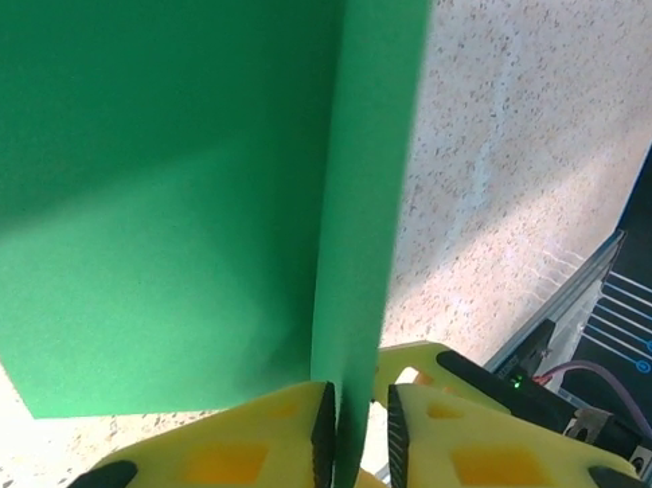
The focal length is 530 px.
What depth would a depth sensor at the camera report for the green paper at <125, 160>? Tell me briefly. The camera is separated from the green paper at <125, 160> by 10.6 cm.
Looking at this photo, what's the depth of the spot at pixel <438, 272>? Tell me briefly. The spot at pixel <438, 272> has a depth from the camera of 25.5 cm.
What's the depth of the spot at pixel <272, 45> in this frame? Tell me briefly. The estimated depth of the spot at pixel <272, 45> from the camera is 11.5 cm.
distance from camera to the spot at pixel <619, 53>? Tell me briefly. Relative to the camera, the spot at pixel <619, 53> sits at a depth of 31.3 cm.
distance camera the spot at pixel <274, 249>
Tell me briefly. Seen from the camera, the spot at pixel <274, 249> lies at a depth of 14.9 cm.
